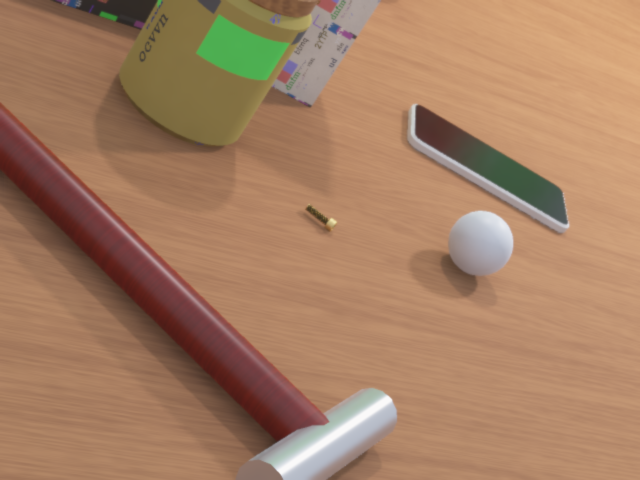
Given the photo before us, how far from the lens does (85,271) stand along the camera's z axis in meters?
0.677

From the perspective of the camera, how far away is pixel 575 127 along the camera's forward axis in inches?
50.06

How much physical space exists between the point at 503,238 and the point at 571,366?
0.309 feet

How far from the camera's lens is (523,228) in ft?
3.343

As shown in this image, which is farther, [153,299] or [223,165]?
[223,165]

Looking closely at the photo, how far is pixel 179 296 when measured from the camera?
660 mm

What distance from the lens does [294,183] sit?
0.873 meters

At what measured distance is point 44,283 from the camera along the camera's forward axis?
2.137 feet

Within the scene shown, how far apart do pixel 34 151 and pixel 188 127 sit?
5.99 inches

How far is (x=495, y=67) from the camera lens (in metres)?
1.281

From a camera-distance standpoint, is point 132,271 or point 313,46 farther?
point 313,46

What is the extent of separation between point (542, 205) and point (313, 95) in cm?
20.8

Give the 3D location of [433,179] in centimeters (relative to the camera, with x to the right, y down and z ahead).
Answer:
(8.3, -4.4, 99.9)

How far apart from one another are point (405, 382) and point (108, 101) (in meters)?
0.248

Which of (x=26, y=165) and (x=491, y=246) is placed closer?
(x=26, y=165)

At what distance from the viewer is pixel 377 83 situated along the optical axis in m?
1.086

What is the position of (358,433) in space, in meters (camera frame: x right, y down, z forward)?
(0.018, 0.092, 0.651)
